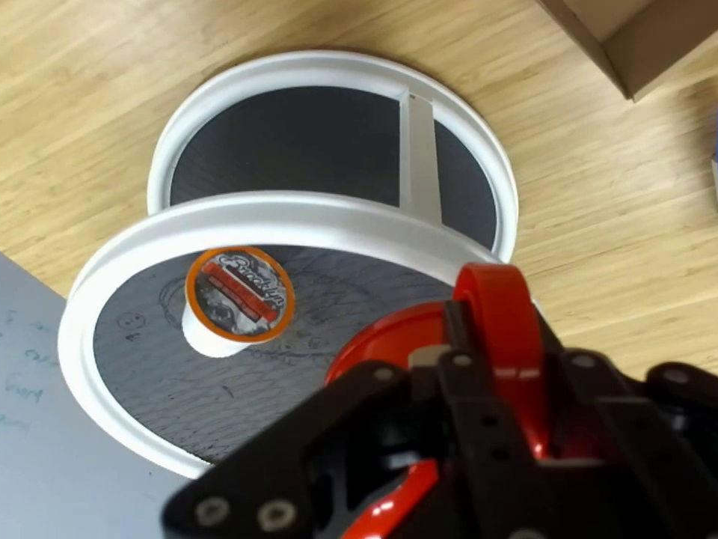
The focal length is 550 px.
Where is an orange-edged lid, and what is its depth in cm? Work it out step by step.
Location: (241, 296)
Endpoints: (186, 294), (294, 294)
Size in pixels = 294 − 186 = 108 px
Real size ≈ 4.8 cm
Depth = focal length × real size ÷ size in pixels = 550 × 4.8 ÷ 108 = 24.4 cm
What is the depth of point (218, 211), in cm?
25.1
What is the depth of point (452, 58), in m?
0.373
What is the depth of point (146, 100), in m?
0.401
